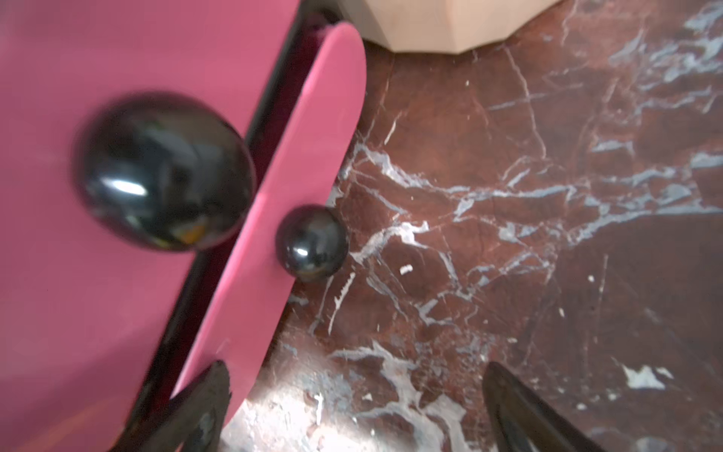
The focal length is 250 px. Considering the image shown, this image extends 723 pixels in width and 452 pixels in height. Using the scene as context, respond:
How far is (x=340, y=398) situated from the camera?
12.4cm

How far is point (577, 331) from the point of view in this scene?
4.23 inches

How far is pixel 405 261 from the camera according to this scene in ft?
0.426

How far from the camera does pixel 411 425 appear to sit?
0.376ft

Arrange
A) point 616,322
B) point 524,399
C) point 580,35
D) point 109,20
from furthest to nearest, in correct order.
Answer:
point 580,35, point 616,322, point 524,399, point 109,20

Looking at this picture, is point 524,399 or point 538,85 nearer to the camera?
point 524,399

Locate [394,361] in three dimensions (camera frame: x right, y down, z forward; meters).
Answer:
(0.020, 0.060, 0.122)

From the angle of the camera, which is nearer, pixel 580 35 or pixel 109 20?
pixel 109 20

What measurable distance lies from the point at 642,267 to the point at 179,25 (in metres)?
0.182

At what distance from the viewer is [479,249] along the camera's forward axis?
0.123 m

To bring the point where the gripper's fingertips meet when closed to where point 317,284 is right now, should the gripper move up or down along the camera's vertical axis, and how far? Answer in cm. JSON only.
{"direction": "up", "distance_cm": 2.2}

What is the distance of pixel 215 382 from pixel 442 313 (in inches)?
3.80

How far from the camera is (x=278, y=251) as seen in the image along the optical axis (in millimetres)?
103

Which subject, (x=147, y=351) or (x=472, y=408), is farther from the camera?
(x=472, y=408)

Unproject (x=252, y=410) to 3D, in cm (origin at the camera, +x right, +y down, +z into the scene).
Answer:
(-5.3, 8.9, 13.3)

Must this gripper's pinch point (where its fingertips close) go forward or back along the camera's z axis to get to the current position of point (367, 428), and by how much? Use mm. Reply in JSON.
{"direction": "forward", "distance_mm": 24}

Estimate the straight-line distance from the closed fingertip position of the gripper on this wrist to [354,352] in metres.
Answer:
0.032

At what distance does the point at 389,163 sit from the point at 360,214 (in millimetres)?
32

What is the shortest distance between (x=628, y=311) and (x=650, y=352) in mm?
15

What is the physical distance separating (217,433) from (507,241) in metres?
0.138

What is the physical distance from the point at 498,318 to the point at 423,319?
0.033 meters

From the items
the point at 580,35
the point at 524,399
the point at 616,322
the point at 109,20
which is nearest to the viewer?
the point at 109,20

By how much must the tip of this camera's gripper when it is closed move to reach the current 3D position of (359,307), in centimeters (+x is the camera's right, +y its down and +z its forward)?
(0.3, -1.3, 3.5)

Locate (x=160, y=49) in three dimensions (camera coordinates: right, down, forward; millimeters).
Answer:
(-47, -40, 61)

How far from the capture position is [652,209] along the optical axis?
0.359ft

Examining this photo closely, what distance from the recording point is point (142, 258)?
71mm

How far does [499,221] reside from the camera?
0.123m
